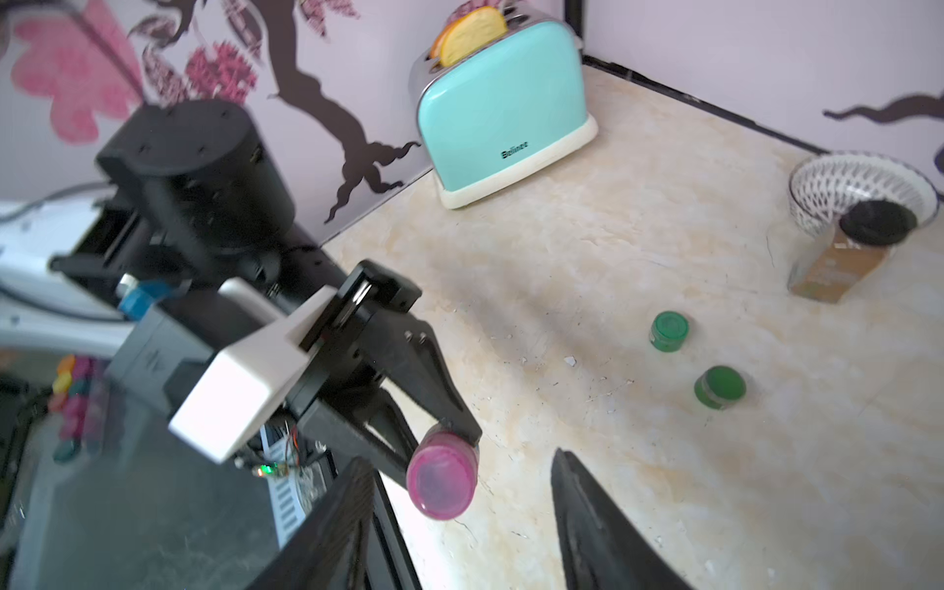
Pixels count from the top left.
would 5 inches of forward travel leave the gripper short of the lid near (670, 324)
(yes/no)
Yes
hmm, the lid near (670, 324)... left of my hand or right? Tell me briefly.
The lid near (670, 324)? right.
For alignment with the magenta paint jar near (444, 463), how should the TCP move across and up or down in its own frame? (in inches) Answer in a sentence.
The alignment correction needed for the magenta paint jar near (444, 463) in gripper coordinates is 0.3 inches to the left and 2.0 inches down.
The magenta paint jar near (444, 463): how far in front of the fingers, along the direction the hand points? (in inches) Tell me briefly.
1.6 inches.
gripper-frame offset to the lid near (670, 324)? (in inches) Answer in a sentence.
In the end effector's own frame, reaching the lid near (670, 324) takes a move of 8.9 inches to the right, 4.3 inches down and 9.5 inches forward.
